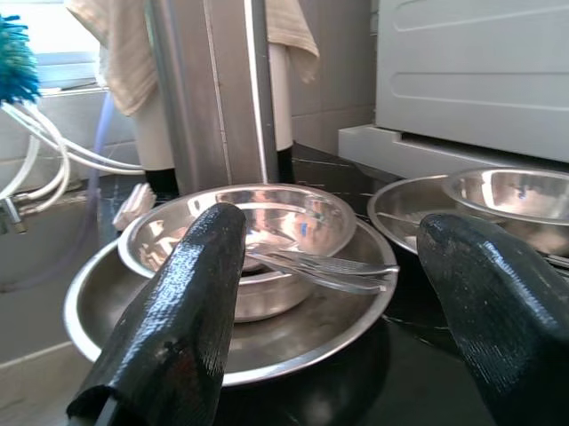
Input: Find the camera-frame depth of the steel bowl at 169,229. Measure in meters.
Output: Somewhere near 0.254 m.
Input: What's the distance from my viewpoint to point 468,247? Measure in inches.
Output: I'd say 3.0 in.
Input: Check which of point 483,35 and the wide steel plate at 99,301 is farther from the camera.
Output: That would be point 483,35.
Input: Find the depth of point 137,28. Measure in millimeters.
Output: About 377 mm from the camera.
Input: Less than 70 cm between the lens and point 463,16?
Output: yep
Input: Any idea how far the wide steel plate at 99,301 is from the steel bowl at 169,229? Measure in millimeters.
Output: Around 64 mm.
